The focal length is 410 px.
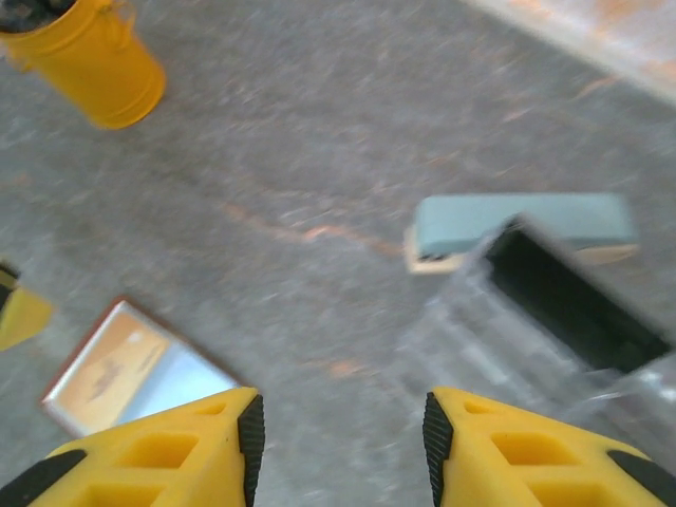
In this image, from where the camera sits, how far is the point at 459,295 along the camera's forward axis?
0.241 meters

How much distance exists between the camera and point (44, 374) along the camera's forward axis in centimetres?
34.4

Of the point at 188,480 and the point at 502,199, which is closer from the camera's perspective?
the point at 188,480

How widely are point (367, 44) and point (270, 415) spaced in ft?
1.147

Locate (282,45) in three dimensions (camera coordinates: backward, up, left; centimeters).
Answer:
(-42.3, 21.0, 6.1)

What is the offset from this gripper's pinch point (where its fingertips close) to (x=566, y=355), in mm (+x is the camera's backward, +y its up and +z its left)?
(-119, -19, -116)

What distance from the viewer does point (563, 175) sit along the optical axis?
33.2 cm

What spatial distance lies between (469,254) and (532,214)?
0.225ft

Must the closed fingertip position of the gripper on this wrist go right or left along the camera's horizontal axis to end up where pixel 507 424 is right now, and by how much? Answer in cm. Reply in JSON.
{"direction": "right", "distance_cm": 2.8}

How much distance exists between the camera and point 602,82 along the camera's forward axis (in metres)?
0.354

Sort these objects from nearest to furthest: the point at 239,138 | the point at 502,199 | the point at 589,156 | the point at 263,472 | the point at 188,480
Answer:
1. the point at 188,480
2. the point at 502,199
3. the point at 263,472
4. the point at 589,156
5. the point at 239,138

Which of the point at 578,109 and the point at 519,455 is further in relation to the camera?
the point at 578,109

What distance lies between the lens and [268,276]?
1.122ft

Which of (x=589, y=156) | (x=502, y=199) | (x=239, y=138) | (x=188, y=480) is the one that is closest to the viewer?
(x=188, y=480)

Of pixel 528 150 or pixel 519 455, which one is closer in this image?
pixel 519 455

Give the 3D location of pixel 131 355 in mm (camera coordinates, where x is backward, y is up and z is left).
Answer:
(-327, -84, 168)

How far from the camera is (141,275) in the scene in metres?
0.361

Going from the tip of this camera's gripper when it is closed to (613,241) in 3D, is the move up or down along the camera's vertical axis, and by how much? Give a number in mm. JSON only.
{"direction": "up", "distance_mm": 41}

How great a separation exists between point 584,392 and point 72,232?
42.9 cm

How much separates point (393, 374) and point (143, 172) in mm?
299

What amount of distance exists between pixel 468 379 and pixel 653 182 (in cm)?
21.3

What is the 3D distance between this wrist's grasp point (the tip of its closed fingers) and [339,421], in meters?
0.223

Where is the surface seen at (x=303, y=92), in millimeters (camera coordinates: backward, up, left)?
(-399, 153, 37)

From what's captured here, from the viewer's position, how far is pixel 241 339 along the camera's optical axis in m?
0.328

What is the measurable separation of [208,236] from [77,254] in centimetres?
12.8

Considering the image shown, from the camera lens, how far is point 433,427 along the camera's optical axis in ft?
0.279

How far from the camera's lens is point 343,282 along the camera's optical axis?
0.331 meters
